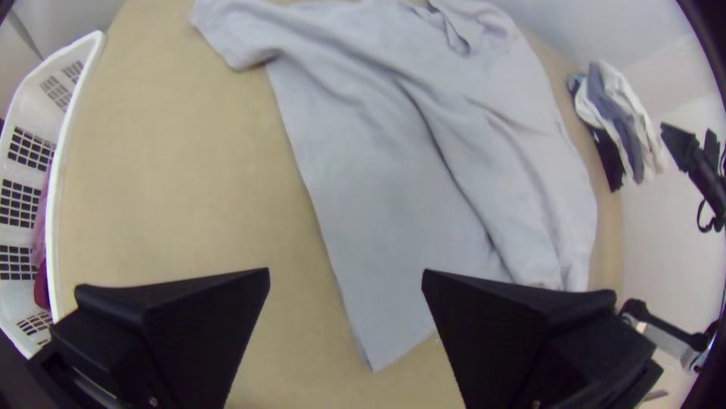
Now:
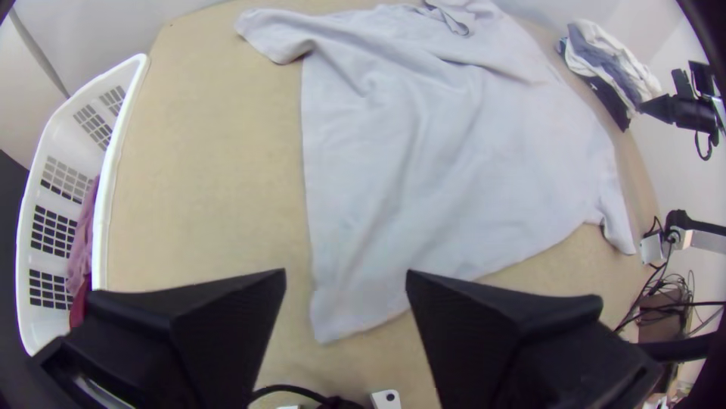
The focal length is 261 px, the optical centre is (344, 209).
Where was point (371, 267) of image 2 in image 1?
[276, 331]
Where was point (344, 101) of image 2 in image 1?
[282, 136]
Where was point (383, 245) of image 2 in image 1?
[291, 313]
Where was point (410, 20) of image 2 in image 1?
[401, 23]
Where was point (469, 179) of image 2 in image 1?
[403, 252]
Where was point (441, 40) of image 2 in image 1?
[431, 58]
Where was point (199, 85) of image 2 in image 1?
[139, 89]
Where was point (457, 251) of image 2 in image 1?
[367, 327]
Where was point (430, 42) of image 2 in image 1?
[416, 60]
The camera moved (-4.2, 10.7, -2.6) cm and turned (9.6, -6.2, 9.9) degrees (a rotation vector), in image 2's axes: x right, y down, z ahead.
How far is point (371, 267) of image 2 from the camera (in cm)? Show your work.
In image 1: (276, 331)
Lens distortion: too large to triangulate
Depth ≈ 23.2 cm
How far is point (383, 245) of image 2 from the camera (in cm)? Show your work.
In image 1: (291, 313)
Lens distortion: too large to triangulate
Depth ≈ 23.9 cm
